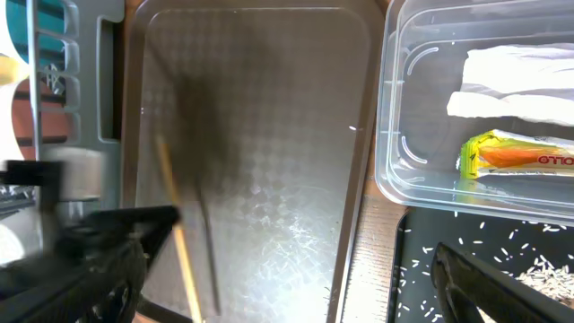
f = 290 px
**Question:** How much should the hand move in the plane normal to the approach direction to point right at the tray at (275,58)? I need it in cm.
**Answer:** It's 1.1 cm to the left and 4.2 cm up in the gripper's frame.

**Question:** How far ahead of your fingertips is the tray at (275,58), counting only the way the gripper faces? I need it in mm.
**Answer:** Around 246 mm to go.

